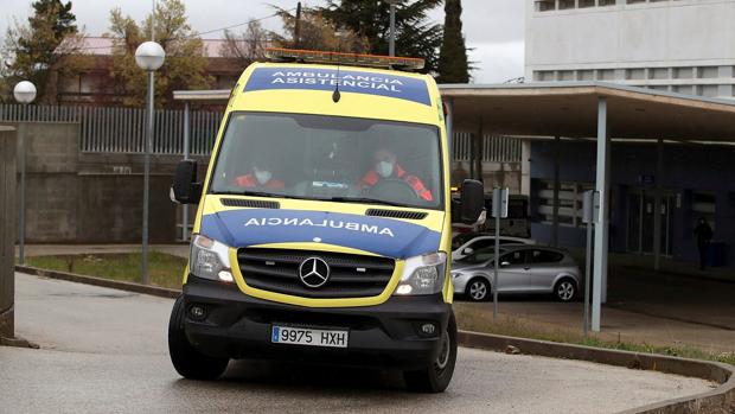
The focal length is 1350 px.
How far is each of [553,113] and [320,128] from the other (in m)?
22.8

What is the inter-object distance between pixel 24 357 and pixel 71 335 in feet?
15.7

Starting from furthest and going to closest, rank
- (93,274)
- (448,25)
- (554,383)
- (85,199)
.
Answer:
1. (448,25)
2. (85,199)
3. (93,274)
4. (554,383)

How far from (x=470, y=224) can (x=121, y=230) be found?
108 ft

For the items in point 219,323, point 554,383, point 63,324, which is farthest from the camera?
point 63,324

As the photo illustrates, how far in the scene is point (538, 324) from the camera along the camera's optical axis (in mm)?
23250

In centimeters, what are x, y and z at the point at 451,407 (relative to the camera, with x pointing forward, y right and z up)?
(1040, 64, -154)

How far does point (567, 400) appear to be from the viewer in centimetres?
1113

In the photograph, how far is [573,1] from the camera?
5391 centimetres

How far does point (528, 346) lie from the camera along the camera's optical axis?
1636cm

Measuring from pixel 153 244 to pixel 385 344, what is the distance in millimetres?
34391

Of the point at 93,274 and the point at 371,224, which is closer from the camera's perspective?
the point at 371,224

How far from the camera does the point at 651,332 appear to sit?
2505cm

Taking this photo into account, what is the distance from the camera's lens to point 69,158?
138 feet

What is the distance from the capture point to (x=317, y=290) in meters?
10.0

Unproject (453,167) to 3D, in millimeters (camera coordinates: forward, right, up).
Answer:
(55031, 3501, 1594)

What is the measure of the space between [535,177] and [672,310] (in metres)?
25.6

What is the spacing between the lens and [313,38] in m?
62.0

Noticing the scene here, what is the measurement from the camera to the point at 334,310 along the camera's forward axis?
10008mm

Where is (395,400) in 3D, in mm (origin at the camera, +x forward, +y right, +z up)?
(10680, 220, -1528)

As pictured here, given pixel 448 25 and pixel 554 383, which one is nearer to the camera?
pixel 554 383

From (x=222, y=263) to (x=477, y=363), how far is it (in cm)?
477

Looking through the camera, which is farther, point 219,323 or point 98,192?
point 98,192
